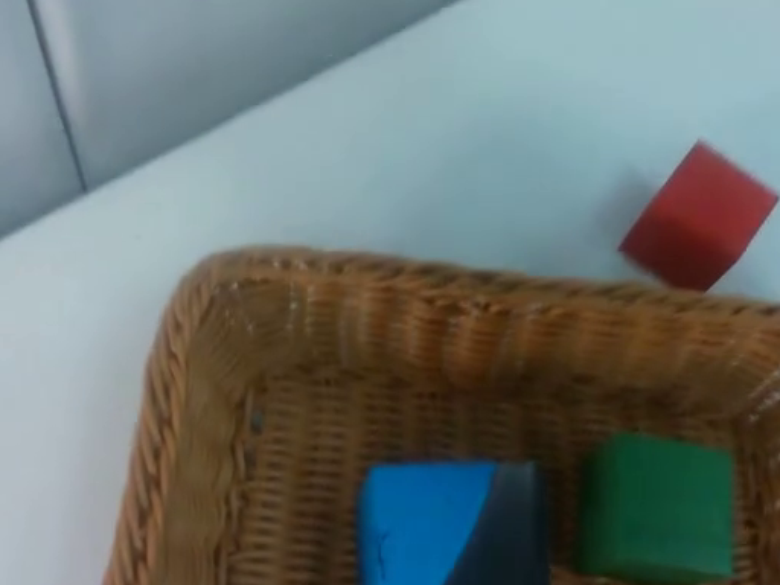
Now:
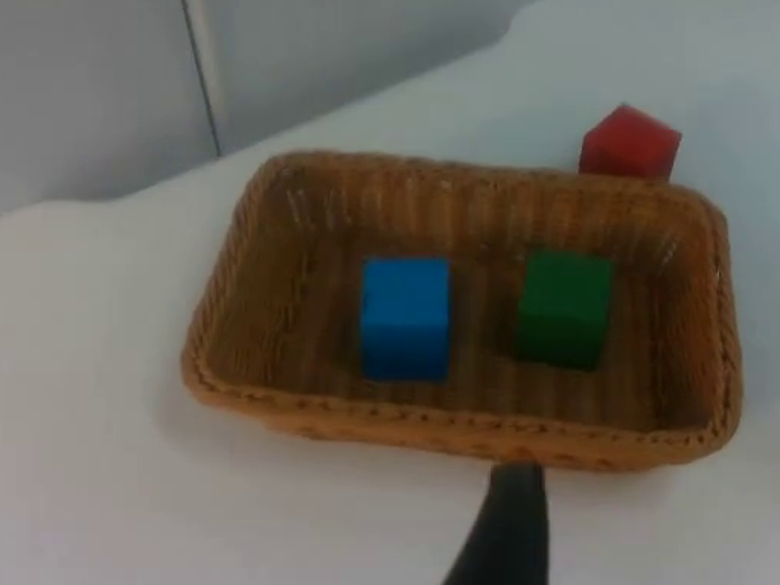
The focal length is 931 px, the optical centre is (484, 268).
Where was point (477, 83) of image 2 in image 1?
[464, 60]
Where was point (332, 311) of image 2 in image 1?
[298, 499]
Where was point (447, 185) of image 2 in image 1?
[476, 307]
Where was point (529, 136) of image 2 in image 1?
[543, 157]
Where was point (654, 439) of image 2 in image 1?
out of view
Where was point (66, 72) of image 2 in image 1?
out of view
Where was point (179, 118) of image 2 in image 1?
[14, 136]
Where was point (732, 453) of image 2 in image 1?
out of view
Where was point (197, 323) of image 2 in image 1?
out of view
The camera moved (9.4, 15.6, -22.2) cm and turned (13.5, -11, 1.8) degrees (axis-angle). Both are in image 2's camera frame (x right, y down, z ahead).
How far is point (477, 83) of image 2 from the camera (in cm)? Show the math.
In image 1: (464, 60)
Lens distortion: small
Corrected for the turn = (464, 60) rotated by (-13.5, 11, -1.8) degrees = (640, 280)
Disparity in y = 280 - 83 = 197 px
Pixels from centre = 280 - 268 = 12 px
Depth = (focal length * move down - pixels from centre * move ahead) / disparity = (931 * 15.6 - 12 * (-22.2)) / 197 = (14523.6 - (-266.4)) / 197 = 14790 / 197 = 75.1 cm
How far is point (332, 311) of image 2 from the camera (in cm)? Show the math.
In image 1: (298, 499)
Lens distortion: small
Corrected for the turn = (298, 499) rotated by (-13.5, 11, -1.8) degrees = (483, 748)
Disparity in y = 748 - 311 = 437 px
Pixels from centre = 748 - 268 = 480 px
Depth = (focal length * move down - pixels from centre * move ahead) / disparity = (931 * 15.6 - 480 * (-22.2)) / 437 = (14523.6 - (-10656)) / 437 = 25179.6 / 437 = 57.6 cm
